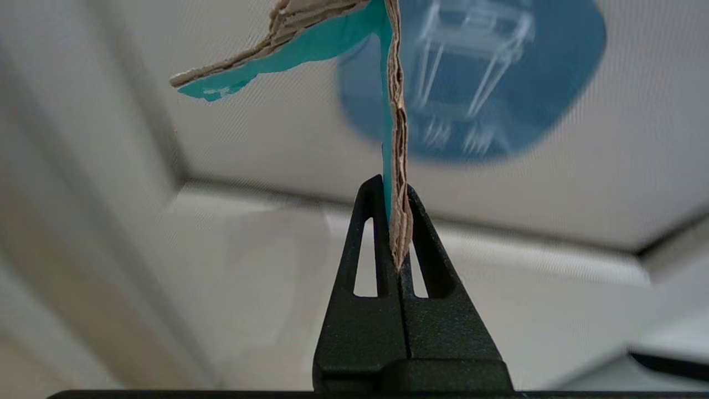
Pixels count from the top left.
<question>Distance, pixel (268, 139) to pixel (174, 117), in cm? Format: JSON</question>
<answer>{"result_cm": 3.9}</answer>
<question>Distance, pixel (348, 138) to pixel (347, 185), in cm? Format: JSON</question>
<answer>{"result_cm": 2.9}</answer>
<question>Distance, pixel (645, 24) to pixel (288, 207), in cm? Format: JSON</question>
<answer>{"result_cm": 15.7}</answer>
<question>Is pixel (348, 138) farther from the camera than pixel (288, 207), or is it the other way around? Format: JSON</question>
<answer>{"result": "pixel (288, 207)"}</answer>
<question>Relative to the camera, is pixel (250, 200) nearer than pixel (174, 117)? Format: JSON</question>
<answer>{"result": false}</answer>
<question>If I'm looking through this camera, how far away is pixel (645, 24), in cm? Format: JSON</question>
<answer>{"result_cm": 11.1}</answer>
